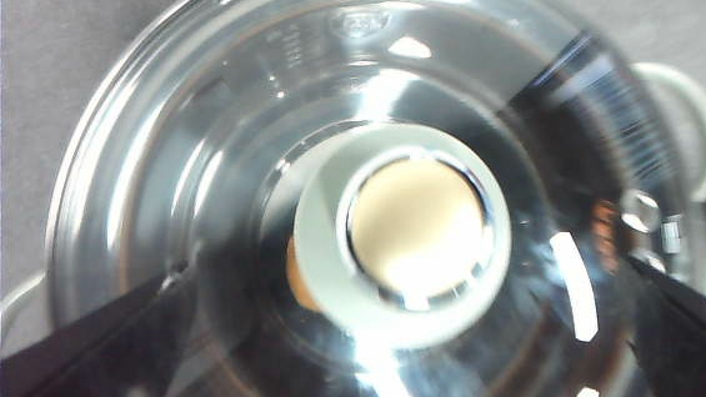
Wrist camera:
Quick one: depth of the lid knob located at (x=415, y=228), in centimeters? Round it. 16
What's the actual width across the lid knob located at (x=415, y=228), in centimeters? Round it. 4
